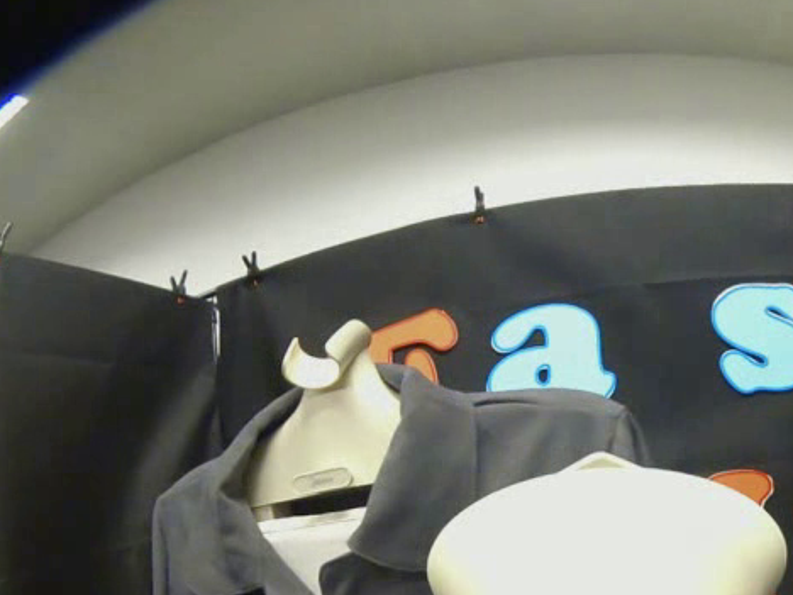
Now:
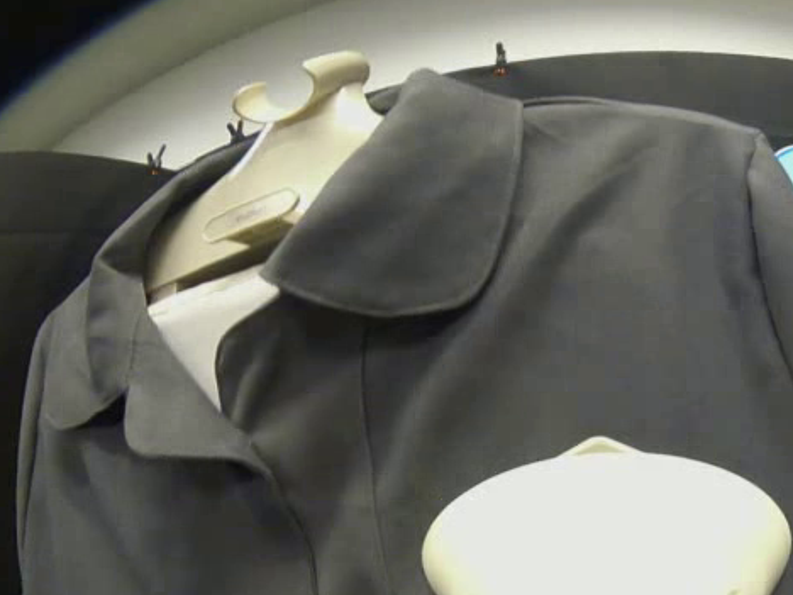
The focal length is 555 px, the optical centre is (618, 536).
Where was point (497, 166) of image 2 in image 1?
[464, 474]
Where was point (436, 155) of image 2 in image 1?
[430, 468]
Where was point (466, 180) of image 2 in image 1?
[448, 484]
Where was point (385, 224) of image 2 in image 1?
[409, 518]
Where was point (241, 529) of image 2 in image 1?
out of view
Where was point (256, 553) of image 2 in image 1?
out of view
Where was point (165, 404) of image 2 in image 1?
out of view
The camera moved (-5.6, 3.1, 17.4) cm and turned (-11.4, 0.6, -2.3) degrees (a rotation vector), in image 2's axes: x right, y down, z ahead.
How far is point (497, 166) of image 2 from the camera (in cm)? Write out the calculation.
Same point in image 1: (464, 474)
Lens distortion: too large to triangulate
Depth by eye ≈ 14.9 cm
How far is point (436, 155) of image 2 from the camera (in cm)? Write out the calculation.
Same point in image 1: (430, 468)
Lens distortion: too large to triangulate
Depth by eye ≈ 13.5 cm
